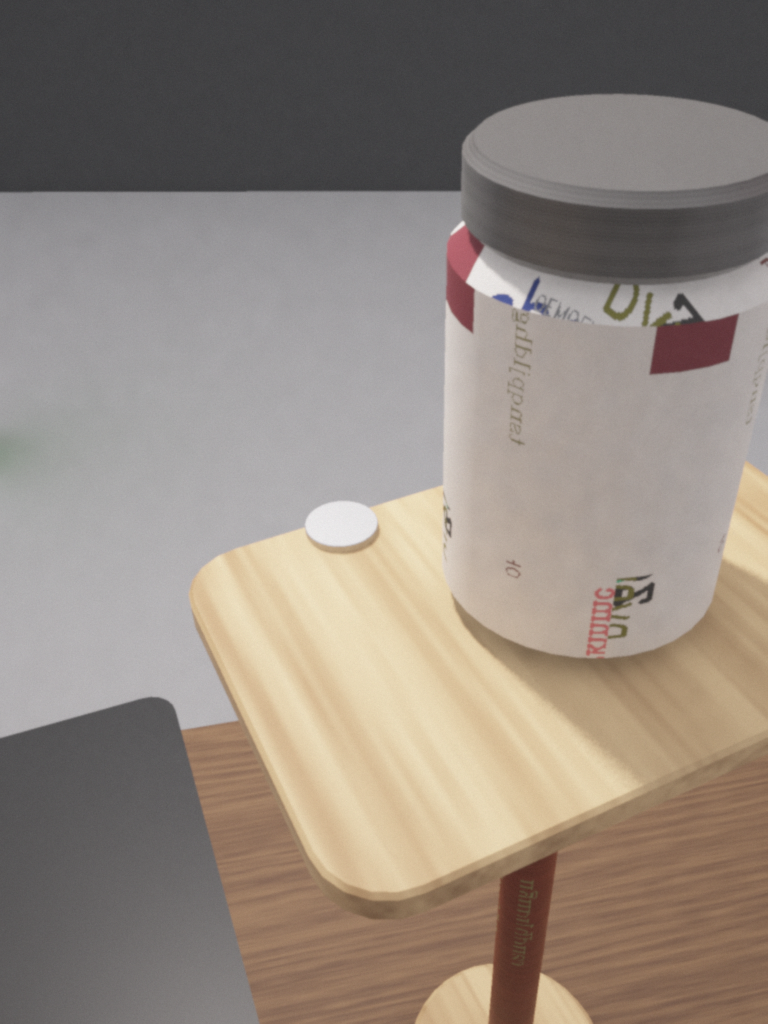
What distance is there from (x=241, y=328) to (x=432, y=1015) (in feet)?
7.82

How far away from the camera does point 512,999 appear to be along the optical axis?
1.057 feet

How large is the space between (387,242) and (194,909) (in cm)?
282.5

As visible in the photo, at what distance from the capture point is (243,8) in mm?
3090

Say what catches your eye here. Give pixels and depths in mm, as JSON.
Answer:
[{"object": "coin", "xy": [341, 526], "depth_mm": 244}]

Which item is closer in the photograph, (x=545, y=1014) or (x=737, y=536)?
(x=737, y=536)

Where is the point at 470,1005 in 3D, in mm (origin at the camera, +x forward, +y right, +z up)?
(378, 33, -188)

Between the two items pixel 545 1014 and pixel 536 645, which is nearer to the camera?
pixel 536 645

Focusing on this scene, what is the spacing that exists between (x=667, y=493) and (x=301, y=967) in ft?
0.99

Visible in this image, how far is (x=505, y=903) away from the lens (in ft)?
0.96

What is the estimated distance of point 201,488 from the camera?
205.7 centimetres

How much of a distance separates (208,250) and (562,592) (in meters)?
3.02

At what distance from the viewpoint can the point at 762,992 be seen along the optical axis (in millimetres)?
387

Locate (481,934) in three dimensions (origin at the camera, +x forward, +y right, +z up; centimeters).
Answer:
(40.9, 4.0, -17.5)

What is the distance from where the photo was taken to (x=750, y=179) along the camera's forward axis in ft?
0.49

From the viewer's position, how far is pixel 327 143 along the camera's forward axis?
332.7 centimetres

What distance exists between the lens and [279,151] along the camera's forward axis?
11.002 ft

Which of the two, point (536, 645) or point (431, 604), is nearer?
point (536, 645)
